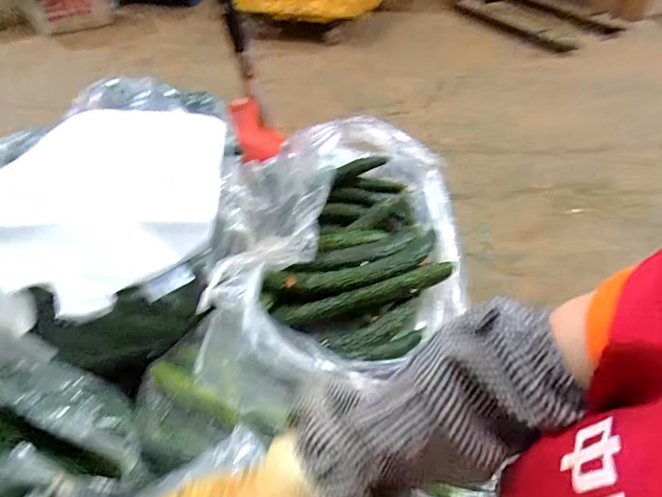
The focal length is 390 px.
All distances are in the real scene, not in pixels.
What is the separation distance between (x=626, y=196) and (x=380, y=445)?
6.812 feet

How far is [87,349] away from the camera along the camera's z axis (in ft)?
1.923

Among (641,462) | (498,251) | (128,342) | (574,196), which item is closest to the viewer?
(641,462)

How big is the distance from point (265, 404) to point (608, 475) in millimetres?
377

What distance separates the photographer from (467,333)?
11.79 inches

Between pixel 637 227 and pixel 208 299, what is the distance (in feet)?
6.329

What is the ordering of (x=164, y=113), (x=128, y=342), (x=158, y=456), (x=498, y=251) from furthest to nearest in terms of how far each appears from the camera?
(x=498, y=251) > (x=164, y=113) > (x=128, y=342) > (x=158, y=456)

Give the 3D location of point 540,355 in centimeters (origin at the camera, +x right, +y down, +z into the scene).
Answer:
(14.1, 7.2, 26.3)

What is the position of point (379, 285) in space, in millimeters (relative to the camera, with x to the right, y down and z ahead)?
(74, 57, 598)

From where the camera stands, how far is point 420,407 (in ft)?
0.965

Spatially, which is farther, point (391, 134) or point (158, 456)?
point (391, 134)

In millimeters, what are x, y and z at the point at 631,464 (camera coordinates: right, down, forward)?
(146, 105, 191)

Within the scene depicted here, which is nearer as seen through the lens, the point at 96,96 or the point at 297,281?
the point at 297,281

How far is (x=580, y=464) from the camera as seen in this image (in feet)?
0.712

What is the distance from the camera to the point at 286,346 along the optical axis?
0.460 meters

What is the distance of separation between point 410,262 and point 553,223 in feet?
4.852

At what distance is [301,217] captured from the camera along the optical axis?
2.049ft

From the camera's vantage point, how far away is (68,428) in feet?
1.617

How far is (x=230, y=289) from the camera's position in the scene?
515 mm

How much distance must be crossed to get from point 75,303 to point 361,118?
0.529 metres

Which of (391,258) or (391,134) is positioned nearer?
(391,258)

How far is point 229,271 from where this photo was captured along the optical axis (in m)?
0.548

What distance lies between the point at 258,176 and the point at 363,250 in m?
0.229
